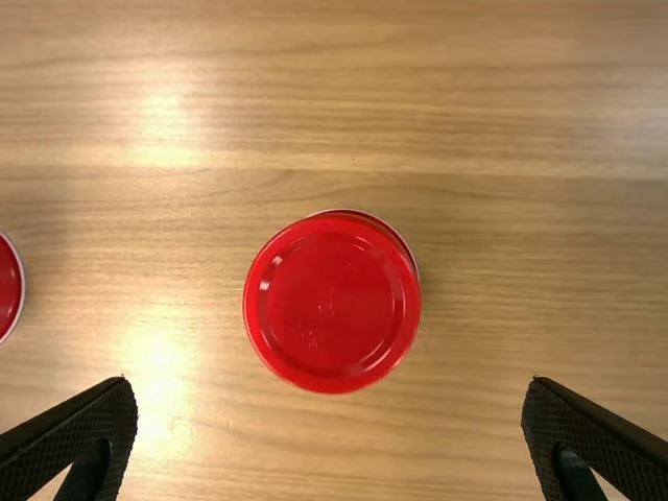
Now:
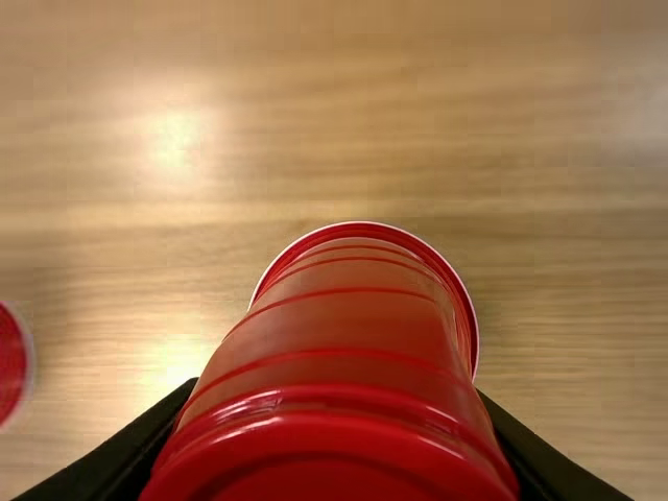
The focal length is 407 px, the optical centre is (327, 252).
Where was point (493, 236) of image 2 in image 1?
[460, 194]
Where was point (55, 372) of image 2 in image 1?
[48, 299]
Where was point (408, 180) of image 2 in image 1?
[387, 138]
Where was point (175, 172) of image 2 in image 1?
[171, 117]
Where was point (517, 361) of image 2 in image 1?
[473, 308]
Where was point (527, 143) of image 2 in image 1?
[497, 112]
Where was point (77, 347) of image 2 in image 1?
[69, 276]
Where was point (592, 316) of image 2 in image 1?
[542, 271]
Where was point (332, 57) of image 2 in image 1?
[325, 19]
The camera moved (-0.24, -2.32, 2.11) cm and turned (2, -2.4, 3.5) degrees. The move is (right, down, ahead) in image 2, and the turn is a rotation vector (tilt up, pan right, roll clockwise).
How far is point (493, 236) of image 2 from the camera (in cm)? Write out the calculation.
In image 1: (460, 194)
Lens distortion: small
Corrected for the turn = (460, 194) rotated by (-2, 2.4, -3.5) degrees = (475, 199)
Shift in y = 199 - 236 = -37 px
Pixels from centre = 199 - 252 = -53 px
Depth = (focal length · move down - pixels from centre · move ahead) / shift = (407 · (-2.32) - (-53) · 2.11) / (-37) = (-944.24 - (-111.83)) / (-37) = -832.41 / (-37) = 22.5 cm
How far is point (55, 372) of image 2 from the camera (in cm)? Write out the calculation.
In image 1: (48, 299)
Lens distortion: small
Corrected for the turn = (48, 299) rotated by (-2, 2.4, -3.5) degrees = (75, 328)
Shift in y = 328 - 372 = -44 px
Pixels from centre = 328 - 252 = 76 px
Depth = (focal length · move down - pixels from centre · move ahead) / shift = (407 · (-2.32) - 76 · 2.11) / (-44) = (-944.24 - 160.36) / (-44) = -1104.6 / (-44) = 25.1 cm
